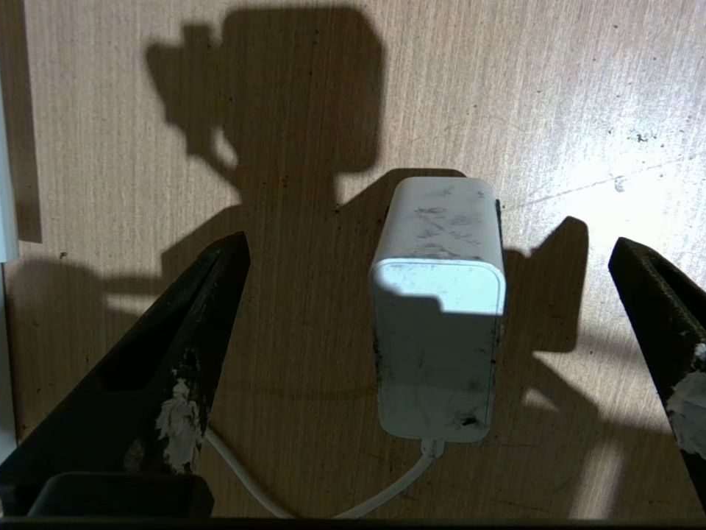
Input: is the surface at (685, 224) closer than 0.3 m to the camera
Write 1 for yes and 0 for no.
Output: 1
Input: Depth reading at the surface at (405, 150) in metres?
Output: 0.138 m
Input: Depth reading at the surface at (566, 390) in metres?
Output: 0.144 m
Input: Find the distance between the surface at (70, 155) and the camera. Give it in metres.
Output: 0.159 m
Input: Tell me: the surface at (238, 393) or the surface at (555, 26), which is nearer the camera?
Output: The surface at (555, 26)
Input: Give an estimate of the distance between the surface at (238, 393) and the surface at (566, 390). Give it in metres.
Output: 0.109 m
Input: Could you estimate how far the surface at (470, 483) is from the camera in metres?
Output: 0.157 m
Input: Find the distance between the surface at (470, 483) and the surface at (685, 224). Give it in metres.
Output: 0.105 m
